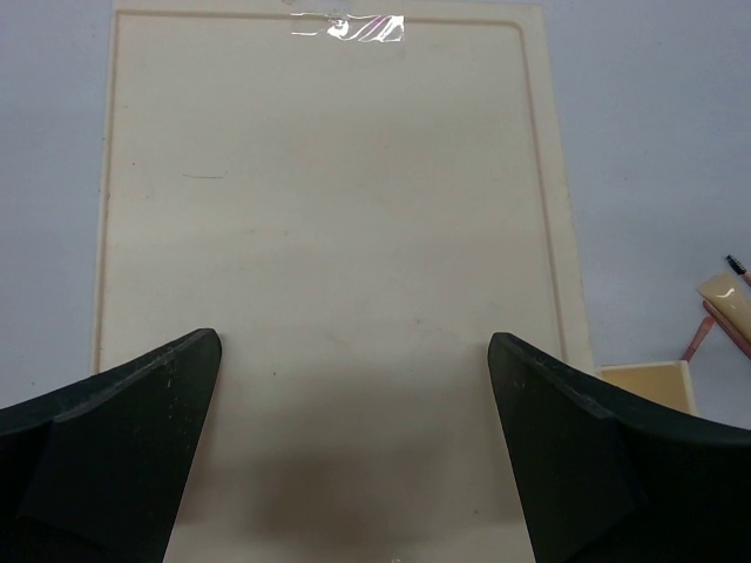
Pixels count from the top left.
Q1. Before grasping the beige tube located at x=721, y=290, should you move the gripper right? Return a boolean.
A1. true

